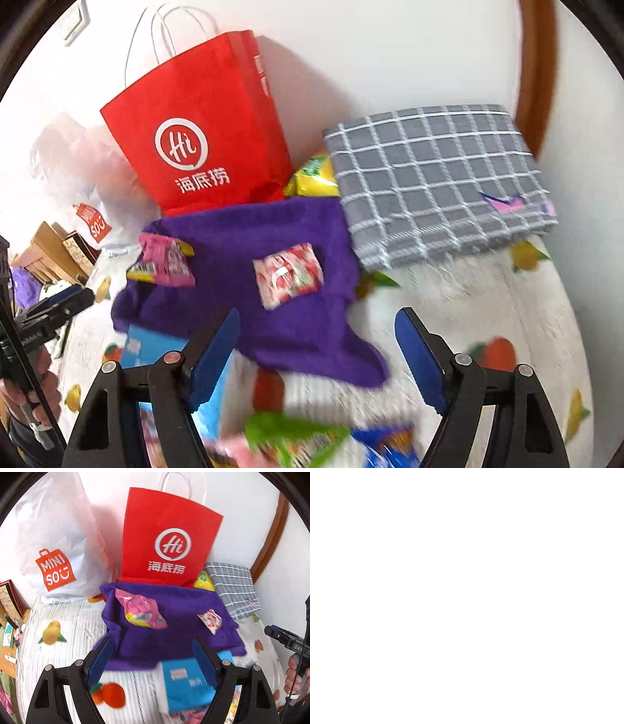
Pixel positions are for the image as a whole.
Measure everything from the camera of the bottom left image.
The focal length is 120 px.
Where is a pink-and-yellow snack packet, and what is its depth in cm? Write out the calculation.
Pixel: (142, 610)
Edges: (136, 626), (144, 596)
Apparent size = √((144 - 136)² + (626 - 596)²) = 31 px
Actual size ≈ 5.9 cm
Depth = focal length × actual size / apparent size = 120 × 5.9 / 31 = 22.8 cm
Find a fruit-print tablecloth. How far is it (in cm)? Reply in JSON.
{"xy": [64, 623], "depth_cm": 22.2}
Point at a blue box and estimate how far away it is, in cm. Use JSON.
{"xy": [186, 683], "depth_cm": 14.5}
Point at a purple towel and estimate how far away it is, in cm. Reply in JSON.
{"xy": [174, 640], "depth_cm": 25.5}
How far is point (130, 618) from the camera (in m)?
0.204
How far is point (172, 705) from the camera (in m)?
0.122
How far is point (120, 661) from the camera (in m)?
0.176
